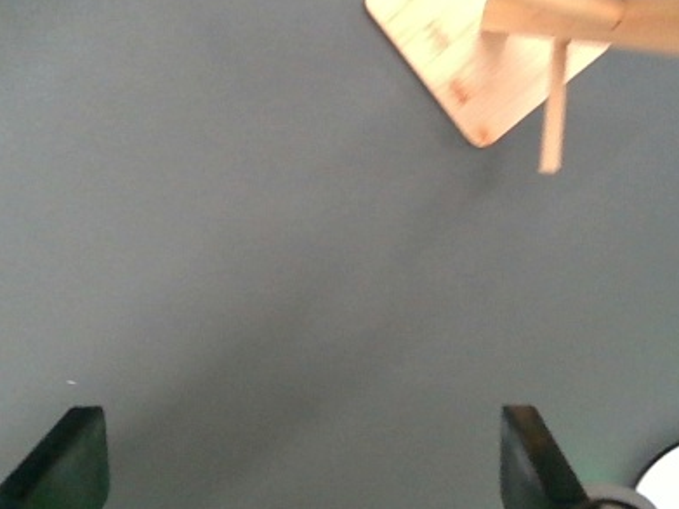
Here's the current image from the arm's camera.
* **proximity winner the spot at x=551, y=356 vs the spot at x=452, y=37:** spot at x=452, y=37
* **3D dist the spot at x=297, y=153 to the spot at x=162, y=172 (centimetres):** 11.1
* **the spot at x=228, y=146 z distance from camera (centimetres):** 53.9
